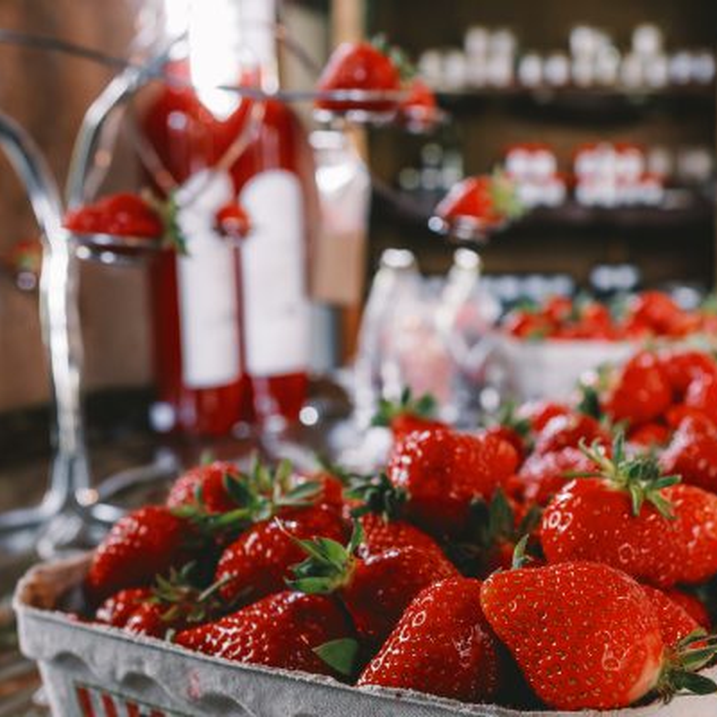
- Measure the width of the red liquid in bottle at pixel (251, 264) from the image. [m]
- 0.072 m
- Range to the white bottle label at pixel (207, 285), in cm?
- 76.7 cm
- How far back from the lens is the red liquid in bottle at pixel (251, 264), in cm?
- 78.8 cm
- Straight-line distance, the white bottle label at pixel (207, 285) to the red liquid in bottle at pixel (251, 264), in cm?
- 3.0 cm
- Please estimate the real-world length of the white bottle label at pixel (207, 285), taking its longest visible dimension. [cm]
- 10.1 cm
